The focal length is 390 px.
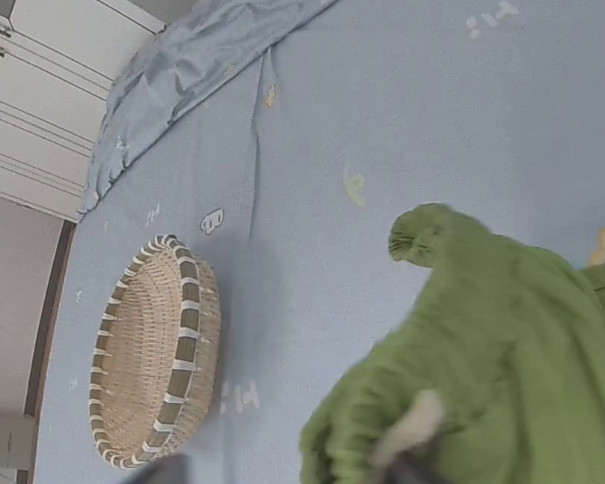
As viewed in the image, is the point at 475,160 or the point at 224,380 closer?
the point at 475,160

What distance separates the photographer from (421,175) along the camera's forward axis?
0.313 metres

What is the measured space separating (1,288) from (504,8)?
11.052ft

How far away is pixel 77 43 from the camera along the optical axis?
3.629ft

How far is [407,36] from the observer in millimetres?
377

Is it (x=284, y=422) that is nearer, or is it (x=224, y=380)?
(x=284, y=422)

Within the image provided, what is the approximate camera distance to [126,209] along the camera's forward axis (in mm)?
808

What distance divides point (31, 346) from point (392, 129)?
10.712 feet

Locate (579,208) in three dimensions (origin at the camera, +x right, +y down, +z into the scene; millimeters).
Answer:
(177, -22, 219)

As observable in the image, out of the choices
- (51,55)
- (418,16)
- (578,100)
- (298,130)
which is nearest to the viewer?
(578,100)

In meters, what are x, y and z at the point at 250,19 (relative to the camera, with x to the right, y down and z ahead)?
(-0.080, -0.364, 0.583)

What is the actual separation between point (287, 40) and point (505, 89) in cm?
37.7

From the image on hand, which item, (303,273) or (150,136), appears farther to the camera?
(150,136)

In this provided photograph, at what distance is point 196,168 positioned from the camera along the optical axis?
2.022 feet

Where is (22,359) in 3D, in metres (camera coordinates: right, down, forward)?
(-2.164, 0.896, 2.478)

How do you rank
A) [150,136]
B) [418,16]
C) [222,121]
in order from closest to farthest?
[418,16] → [222,121] → [150,136]

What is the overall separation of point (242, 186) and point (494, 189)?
317 millimetres

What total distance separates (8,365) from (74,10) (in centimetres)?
264.7

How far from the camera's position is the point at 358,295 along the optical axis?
316 millimetres

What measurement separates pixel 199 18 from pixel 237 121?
347 millimetres

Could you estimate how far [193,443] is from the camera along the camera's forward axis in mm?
387

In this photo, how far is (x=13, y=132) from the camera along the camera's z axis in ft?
4.685

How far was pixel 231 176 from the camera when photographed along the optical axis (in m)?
0.525
